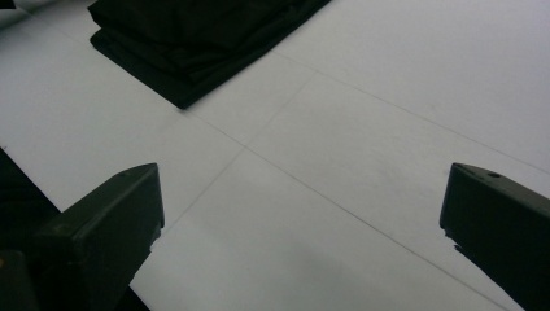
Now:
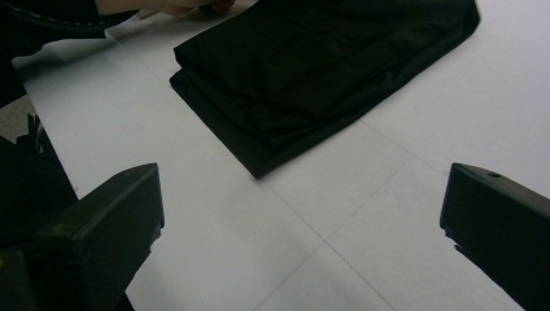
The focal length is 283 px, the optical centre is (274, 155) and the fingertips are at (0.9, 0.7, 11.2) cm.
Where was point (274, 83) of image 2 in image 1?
[190, 28]
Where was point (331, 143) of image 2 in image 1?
[247, 72]
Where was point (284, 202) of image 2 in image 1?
[208, 124]
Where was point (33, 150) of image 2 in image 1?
out of view
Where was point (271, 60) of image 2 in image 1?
[188, 10]
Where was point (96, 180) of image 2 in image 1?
[26, 138]
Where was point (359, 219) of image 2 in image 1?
[274, 125]
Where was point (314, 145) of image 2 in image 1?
[232, 76]
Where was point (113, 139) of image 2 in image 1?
[38, 100]
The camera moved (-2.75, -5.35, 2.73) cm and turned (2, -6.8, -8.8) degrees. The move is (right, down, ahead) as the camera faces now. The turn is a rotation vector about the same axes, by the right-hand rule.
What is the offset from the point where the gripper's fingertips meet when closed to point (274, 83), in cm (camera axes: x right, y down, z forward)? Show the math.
Match in image 1: (190, 28)
Lens distortion: small
With the camera's turn undone = (190, 28) rotated by (-2, 6.8, 8.8) degrees = (245, 34)
Shift in y = 34 - 83 = -49 px
Pixels from centre = 34 - 155 = -121 px
Depth = (focal length * move down - pixels from centre * move ahead) / shift = (283 * (-5.35) - (-121) * 2.73) / (-49) = (-1514.05 - (-330.33)) / (-49) = -1183.72 / (-49) = 24.2 cm
Right of the camera = (x - centre x) * depth / focal length = (274 - 274) * 24.2 / 283 = 0.0 cm
Down from the camera = (y - centre y) * depth / focal length = (83 - 155) * 24.2 / 283 = -6.2 cm
From the fingertips = (right, down, depth) - fingertips = (0.0, -6.2, 24.2) - (0.9, 0.7, 11.2) = (-0.9, -6.9, 13.0) cm
Would closing now pinch that exact spot? no
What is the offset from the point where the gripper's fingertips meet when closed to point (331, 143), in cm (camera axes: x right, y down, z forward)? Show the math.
Match in image 1: (247, 72)
Lens distortion: small
With the camera's turn undone = (247, 72) rotated by (-2, 6.8, 8.8) degrees = (293, 82)
Shift in y = 82 - 143 = -61 px
Pixels from centre = 82 - 155 = -73 px
Depth = (focal length * move down - pixels from centre * move ahead) / shift = (283 * (-5.35) - (-73) * 2.73) / (-61) = (-1514.05 - (-199.29)) / (-61) = -1314.76 / (-61) = 21.6 cm
Right of the camera = (x - centre x) * depth / focal length = (331 - 274) * 21.6 / 283 = 4.4 cm
Down from the camera = (y - centre y) * depth / focal length = (143 - 155) * 21.6 / 283 = -0.9 cm
From the fingertips = (right, down, depth) - fingertips = (4.4, -0.9, 21.6) - (0.9, 0.7, 11.2) = (3.5, -1.6, 10.4) cm
Would closing now pinch that exact spot? no
